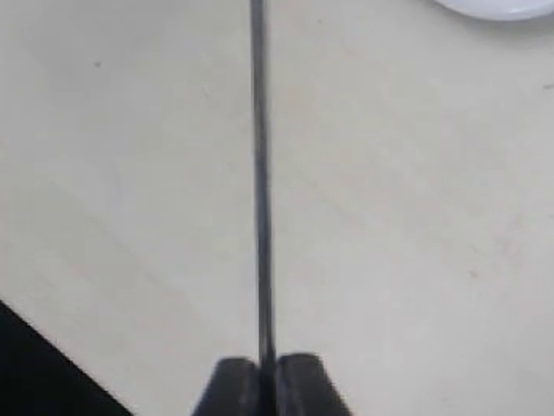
### What's the camera's distance to the spot at column 269, row 327?
234 mm.

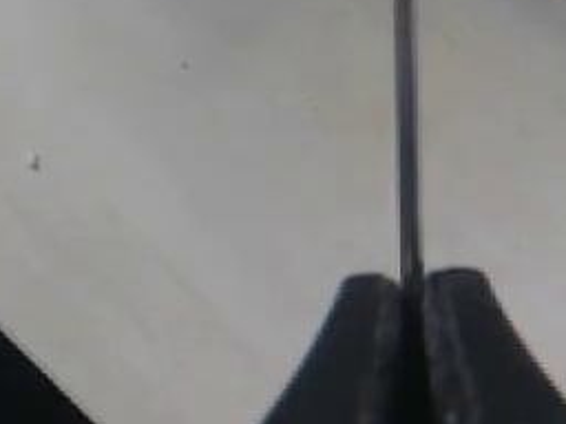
### What's the camera's distance to the spot at column 434, row 367?
96 mm.

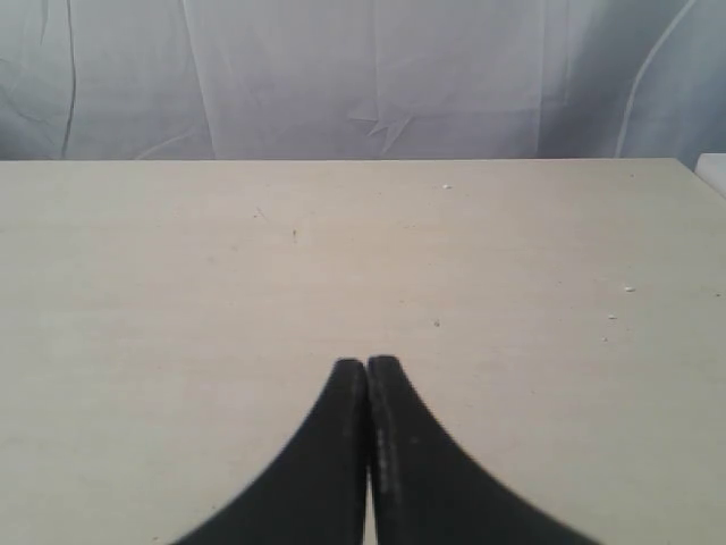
### What's the camera's distance to the spot at column 522, row 78?
789 mm.

